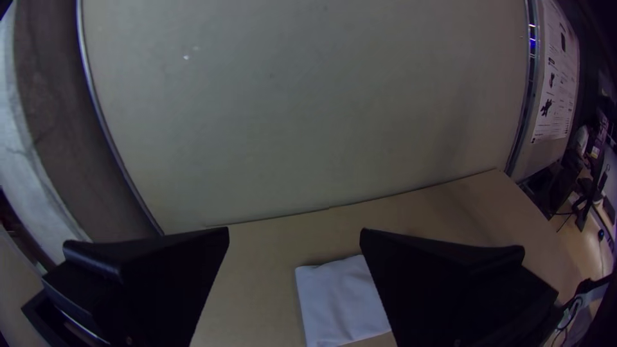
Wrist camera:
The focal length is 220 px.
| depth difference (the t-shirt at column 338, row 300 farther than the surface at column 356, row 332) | 2.6in |
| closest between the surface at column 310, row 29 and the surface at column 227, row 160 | the surface at column 310, row 29 |
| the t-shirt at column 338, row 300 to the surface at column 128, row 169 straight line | 25.5in |
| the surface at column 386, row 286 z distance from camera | 3.0in |
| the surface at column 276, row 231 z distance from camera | 24.1in |
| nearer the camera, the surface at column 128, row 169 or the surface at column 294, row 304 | the surface at column 294, row 304 |
